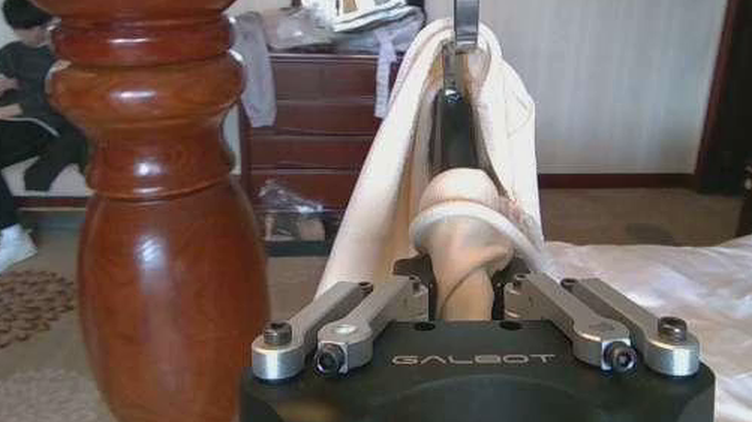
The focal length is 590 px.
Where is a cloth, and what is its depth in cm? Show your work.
Pixel: (259, 105)
Opposite edges: (247, 12), (262, 126)
Apparent span = √((262 − 247)² + (126 − 12)²) = 115 px
Actual span ≈ 54.8 cm
Depth = focal length × actual span / apparent span = 590 × 54.8 / 115 = 281.1 cm
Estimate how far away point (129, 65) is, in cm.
21.2
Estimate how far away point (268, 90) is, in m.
2.77
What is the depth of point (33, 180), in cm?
250.1
